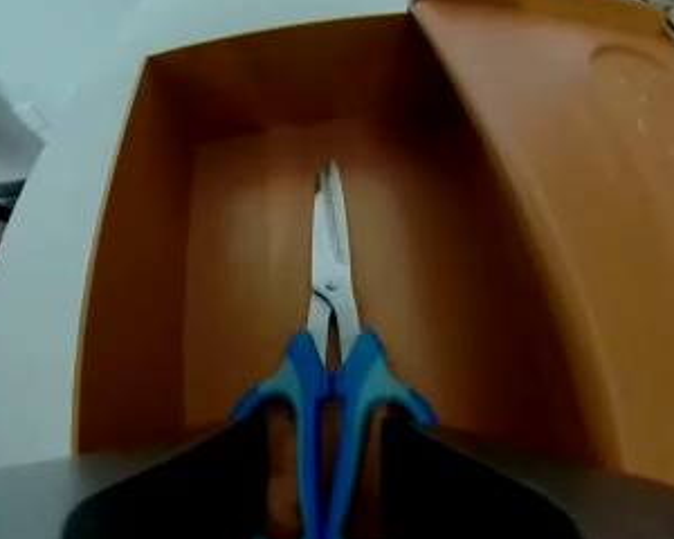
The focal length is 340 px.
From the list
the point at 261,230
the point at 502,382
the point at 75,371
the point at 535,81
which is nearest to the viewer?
the point at 75,371

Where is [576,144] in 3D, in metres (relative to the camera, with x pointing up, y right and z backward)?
(0.035, 0.068, -0.080)

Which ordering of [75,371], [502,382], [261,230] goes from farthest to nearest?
[261,230], [502,382], [75,371]

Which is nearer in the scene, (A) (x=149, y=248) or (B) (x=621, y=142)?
(B) (x=621, y=142)

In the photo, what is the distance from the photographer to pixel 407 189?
0.147 m

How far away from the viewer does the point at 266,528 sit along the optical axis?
106mm

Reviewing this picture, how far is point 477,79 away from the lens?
9.1 cm

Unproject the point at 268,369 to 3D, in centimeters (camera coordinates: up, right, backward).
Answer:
(-3.7, -2.5, -12.0)

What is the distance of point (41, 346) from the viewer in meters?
0.122

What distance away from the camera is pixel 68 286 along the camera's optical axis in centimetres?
13.3

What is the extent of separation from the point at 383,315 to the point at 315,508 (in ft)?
0.246

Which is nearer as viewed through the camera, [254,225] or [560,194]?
[560,194]

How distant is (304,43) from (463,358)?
14.0cm

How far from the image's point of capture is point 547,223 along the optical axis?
71mm

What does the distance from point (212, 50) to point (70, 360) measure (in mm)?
144

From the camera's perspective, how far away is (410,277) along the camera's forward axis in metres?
0.132

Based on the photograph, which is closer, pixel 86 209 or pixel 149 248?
pixel 149 248

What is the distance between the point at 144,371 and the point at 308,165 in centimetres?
11.1

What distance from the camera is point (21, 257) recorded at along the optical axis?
139mm

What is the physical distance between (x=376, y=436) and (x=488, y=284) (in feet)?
0.240

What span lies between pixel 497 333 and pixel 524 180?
67 mm

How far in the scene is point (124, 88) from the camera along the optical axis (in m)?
0.185

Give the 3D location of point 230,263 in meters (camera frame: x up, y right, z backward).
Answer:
(0.002, -0.044, -0.136)
